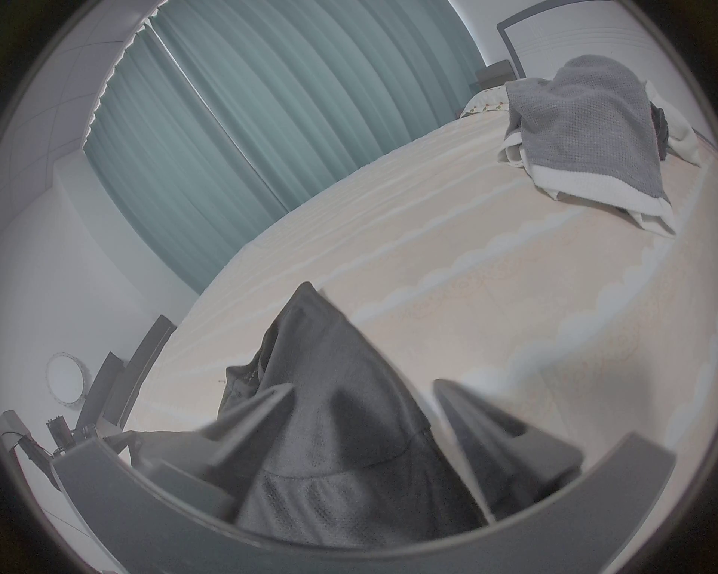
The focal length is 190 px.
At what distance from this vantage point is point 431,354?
0.10 metres

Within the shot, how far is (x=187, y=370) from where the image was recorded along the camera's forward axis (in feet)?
0.91

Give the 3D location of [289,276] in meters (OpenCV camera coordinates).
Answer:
(-0.106, -0.016, 0.287)

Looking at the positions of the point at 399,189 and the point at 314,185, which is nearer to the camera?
the point at 399,189

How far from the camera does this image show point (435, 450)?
71 mm

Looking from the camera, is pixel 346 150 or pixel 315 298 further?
pixel 346 150

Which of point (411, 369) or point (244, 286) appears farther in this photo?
point (244, 286)

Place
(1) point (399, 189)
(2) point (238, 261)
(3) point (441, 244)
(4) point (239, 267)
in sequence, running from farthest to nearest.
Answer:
1. (2) point (238, 261)
2. (4) point (239, 267)
3. (1) point (399, 189)
4. (3) point (441, 244)

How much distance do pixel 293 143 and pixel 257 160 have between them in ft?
0.93

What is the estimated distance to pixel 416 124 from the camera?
0.93m

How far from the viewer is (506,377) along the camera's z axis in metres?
0.07

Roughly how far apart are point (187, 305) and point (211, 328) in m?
2.15

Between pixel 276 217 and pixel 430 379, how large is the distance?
154.2 centimetres

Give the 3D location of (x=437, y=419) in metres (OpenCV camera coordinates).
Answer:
(0.040, 0.067, 0.082)

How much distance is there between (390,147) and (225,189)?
121.7cm

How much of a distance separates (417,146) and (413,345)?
662 millimetres

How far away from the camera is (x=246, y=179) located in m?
1.15

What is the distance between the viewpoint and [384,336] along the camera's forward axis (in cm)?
12.6

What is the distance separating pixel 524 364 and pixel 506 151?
0.27m

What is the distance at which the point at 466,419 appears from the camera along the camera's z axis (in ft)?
0.22

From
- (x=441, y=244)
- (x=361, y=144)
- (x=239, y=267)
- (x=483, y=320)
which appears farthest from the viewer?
(x=361, y=144)

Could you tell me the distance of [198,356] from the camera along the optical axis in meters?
0.29

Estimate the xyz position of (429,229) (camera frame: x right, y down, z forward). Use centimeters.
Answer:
(7.0, -5.7, 18.1)
